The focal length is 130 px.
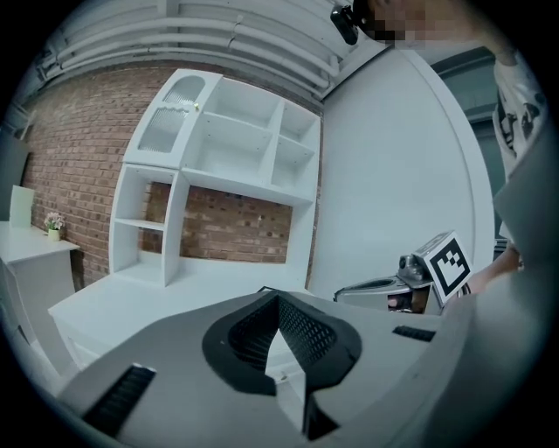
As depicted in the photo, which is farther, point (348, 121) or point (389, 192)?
point (348, 121)

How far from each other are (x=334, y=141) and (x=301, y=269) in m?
1.185

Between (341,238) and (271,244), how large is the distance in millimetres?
534

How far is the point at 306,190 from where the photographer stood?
2.679 ft

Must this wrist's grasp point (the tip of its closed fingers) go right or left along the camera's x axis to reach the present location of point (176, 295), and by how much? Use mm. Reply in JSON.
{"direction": "left", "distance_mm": 411}

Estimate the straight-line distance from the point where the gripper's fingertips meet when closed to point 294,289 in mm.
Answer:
666

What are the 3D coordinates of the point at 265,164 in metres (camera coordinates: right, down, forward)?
(-0.075, -0.332, 0.684)

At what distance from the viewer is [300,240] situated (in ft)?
2.744

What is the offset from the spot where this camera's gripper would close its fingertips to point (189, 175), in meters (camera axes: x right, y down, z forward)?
(-0.427, -0.285, 0.422)

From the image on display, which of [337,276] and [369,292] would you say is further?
[337,276]

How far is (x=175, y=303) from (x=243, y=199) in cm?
71.6

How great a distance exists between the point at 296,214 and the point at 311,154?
0.418m

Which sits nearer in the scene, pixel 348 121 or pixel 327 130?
pixel 348 121

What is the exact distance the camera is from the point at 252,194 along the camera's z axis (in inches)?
31.07

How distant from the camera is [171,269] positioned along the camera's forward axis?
0.523 metres

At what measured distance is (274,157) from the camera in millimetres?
651

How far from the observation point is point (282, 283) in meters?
0.764

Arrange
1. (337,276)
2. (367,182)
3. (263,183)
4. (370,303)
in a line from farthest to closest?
(337,276), (367,182), (263,183), (370,303)

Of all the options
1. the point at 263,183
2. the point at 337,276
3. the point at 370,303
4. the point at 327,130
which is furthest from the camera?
the point at 327,130

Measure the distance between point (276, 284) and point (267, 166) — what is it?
0.645m

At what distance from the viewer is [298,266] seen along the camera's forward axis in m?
0.808

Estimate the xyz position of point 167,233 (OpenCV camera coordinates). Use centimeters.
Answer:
(-45.9, 3.4, 45.2)

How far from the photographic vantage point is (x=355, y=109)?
0.877 meters

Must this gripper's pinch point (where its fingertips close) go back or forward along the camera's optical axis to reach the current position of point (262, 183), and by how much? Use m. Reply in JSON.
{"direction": "forward", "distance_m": 0.516}

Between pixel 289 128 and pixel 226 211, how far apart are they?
2.654ft

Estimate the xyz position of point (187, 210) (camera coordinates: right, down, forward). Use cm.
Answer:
(-57.7, -9.2, 74.0)

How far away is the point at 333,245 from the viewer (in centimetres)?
100.8
